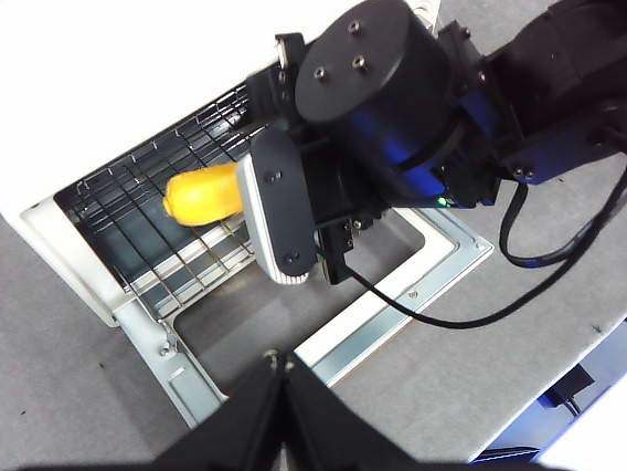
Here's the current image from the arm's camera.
The gripper must shift which way to line up with the yellow corn at (199, 197), left or right? Format: JSON
=> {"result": "left"}
find the forward offset of the yellow corn at (199, 197) from the fingertips along the approach axis
Report lengths in metres. Format: JSON
=> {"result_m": 0.236}
